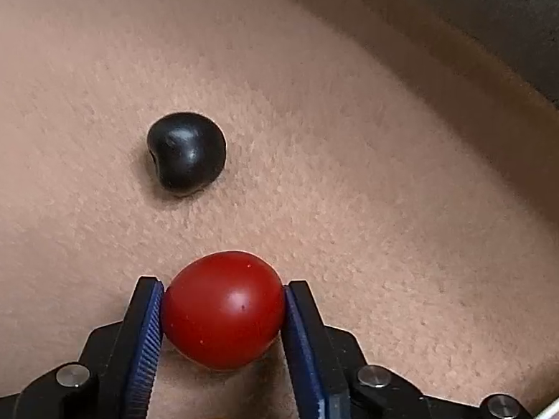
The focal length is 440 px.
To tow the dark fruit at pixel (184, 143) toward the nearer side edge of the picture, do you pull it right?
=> no
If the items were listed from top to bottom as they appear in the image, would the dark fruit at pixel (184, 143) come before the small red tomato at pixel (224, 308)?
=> yes
